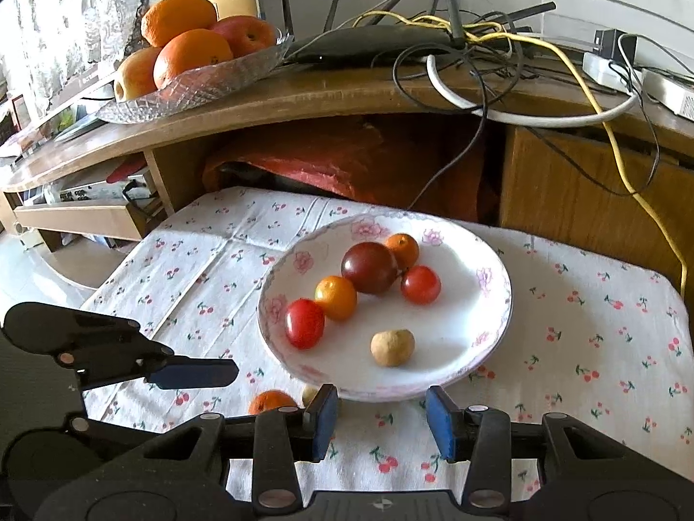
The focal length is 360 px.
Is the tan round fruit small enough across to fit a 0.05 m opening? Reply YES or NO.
YES
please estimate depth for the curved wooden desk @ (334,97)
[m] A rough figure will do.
0.25 m
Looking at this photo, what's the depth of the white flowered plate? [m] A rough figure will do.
0.27 m
